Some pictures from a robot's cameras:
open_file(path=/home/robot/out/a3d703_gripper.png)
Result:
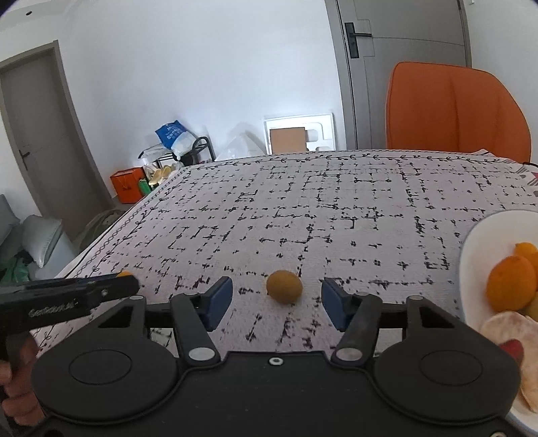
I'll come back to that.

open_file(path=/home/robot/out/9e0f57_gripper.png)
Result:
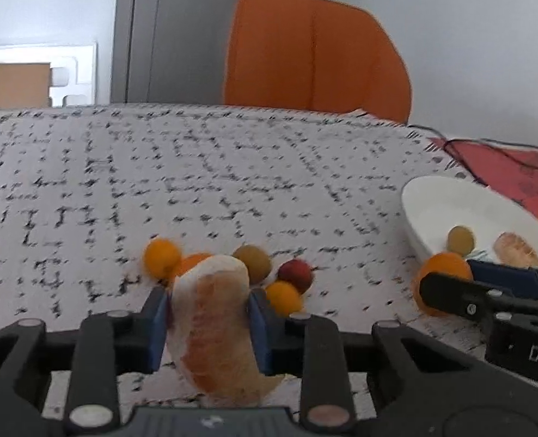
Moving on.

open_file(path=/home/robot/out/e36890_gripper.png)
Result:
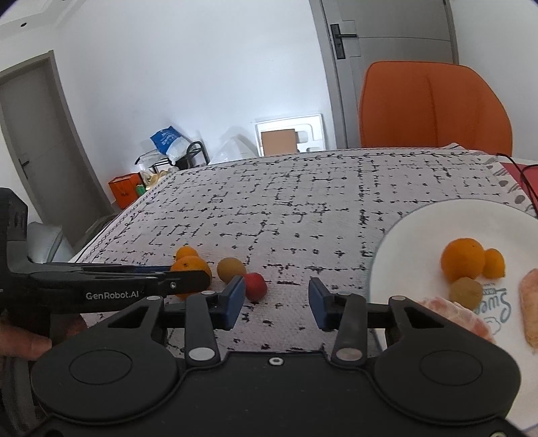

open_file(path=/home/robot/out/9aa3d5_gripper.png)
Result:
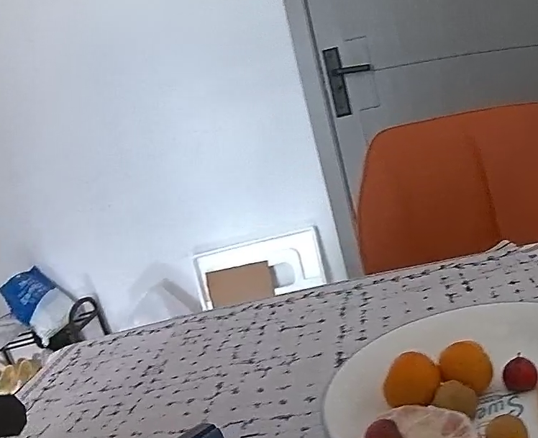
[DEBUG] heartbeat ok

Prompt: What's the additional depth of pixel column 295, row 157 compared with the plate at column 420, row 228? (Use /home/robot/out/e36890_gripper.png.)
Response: 0.256 metres

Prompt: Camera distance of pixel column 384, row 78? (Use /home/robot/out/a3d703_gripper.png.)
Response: 1.239 metres

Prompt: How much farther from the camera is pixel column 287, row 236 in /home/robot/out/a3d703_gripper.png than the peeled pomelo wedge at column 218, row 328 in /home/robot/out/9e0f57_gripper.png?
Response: 0.110 metres

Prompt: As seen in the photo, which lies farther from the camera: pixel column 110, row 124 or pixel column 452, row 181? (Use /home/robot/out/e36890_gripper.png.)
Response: pixel column 110, row 124

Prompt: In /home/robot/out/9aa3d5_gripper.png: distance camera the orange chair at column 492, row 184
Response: 0.865 metres

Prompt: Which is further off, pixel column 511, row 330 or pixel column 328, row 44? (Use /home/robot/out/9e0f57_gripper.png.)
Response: pixel column 328, row 44

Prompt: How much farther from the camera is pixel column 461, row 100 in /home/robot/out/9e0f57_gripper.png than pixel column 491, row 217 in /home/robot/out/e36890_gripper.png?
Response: 0.896 metres

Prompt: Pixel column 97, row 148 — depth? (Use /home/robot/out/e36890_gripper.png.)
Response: 2.132 metres

